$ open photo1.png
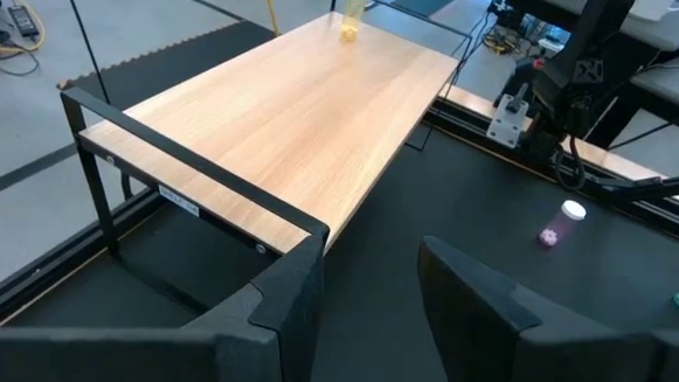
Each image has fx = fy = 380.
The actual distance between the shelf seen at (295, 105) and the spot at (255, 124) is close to 5.0 cm.
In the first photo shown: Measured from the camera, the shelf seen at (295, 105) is 34.7 cm away.
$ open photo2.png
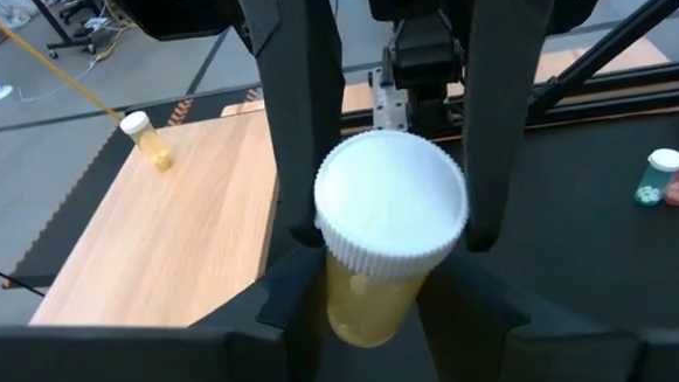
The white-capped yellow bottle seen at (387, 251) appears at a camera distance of 5.8 cm.
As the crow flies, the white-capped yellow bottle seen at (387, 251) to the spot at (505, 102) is 3.2 cm.
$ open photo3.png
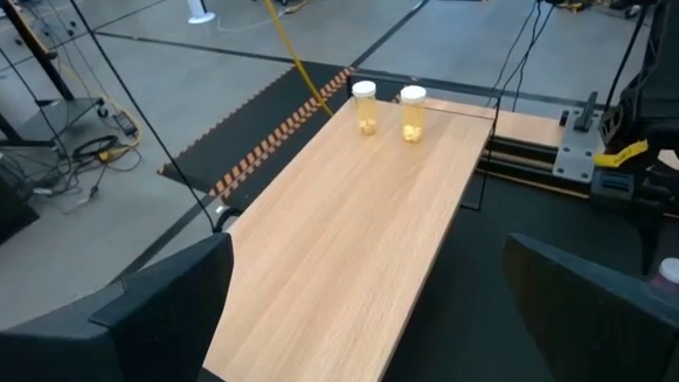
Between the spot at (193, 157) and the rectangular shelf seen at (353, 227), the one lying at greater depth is the spot at (193, 157).
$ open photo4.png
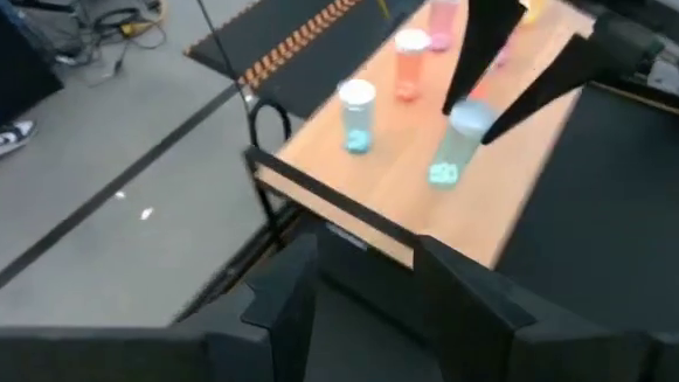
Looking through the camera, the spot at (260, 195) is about 34.2 cm away.
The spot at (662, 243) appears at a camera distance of 42.4 cm.
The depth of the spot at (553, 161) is 49.7 cm.
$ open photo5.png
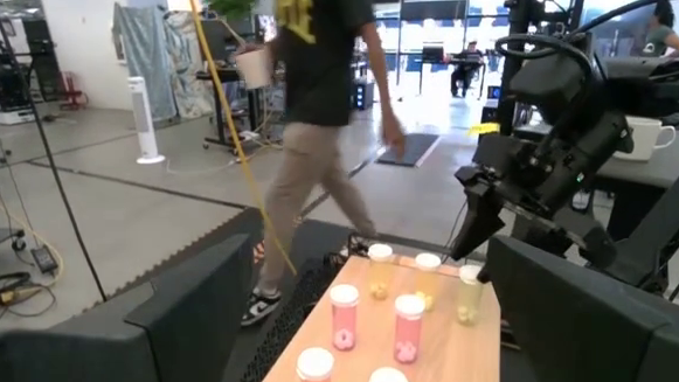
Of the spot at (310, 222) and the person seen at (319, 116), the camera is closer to the person seen at (319, 116).
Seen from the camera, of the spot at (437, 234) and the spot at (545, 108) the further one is the spot at (437, 234).
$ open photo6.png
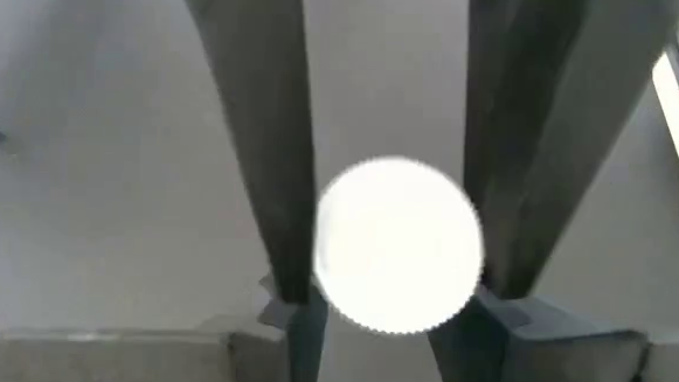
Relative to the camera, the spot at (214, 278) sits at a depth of 22.8 cm.
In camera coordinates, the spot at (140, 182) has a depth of 26.1 cm.
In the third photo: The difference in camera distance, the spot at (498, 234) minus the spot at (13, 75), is -278.8 cm.
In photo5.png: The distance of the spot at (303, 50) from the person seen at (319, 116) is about 23.5 cm.
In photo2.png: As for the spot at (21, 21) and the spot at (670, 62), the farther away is the spot at (21, 21).
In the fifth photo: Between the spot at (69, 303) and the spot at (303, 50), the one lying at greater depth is the spot at (69, 303).
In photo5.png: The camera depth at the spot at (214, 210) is 301.7 cm.
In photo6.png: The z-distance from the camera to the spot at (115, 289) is 22.5 cm.
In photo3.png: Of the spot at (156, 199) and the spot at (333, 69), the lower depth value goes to the spot at (156, 199).
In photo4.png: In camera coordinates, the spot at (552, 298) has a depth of 39.7 cm.
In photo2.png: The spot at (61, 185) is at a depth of 226.2 cm.
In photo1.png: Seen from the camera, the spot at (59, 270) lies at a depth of 33.1 cm.
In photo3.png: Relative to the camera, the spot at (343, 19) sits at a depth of 363.3 cm.
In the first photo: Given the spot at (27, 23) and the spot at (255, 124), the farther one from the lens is the spot at (27, 23).
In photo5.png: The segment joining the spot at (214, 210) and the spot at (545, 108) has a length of 293.4 cm.
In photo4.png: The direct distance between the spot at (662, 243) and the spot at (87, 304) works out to 158.5 cm.
